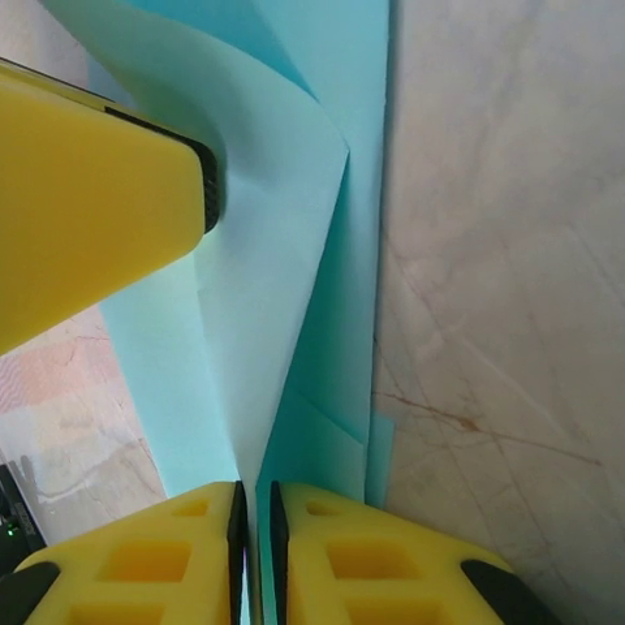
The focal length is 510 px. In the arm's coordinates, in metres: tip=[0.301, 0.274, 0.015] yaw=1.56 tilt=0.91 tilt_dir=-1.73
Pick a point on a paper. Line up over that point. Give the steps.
Paper: at (283, 261)
Going straight down, the gripper lands at: (258, 507)
Offset right in the picture ~ 0.000 m
Offset up in the picture ~ 0.045 m
Picture right, in the arm's axes = (cos(yaw), sin(yaw)) = (cos(1.56), sin(1.56)) = (0.011, 1.000)
Picture up, in the arm's axes = (-sin(yaw), cos(yaw)) = (-1.000, 0.011)
Move = offset right * picture right + offset up * picture up = 0.000 * (0.011, 1.000) + 0.045 * (-1.000, 0.011) = (-0.045, 0.000) m
Goal = tip + move = (0.301, 0.274) + (-0.045, 0.000) = (0.256, 0.274) m
Distance to move = sqrt((-0.045)**2 + 0.000**2) = 0.045 m
Lined up already (within 0.02 m)? 0.045 >= 0.02, so no
